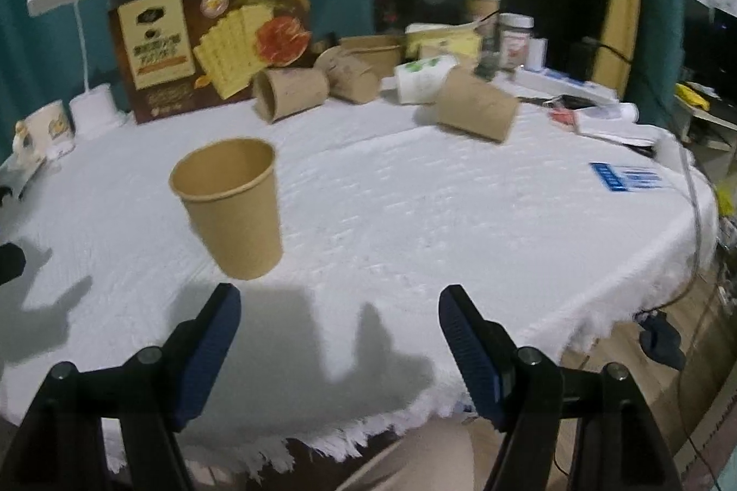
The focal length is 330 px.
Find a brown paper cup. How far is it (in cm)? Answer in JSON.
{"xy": [234, 205], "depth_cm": 18.4}
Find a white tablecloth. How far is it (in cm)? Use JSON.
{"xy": [415, 215], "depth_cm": 27.0}
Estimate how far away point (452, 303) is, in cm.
10.5
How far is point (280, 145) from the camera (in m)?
0.390
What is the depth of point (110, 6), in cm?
38.6
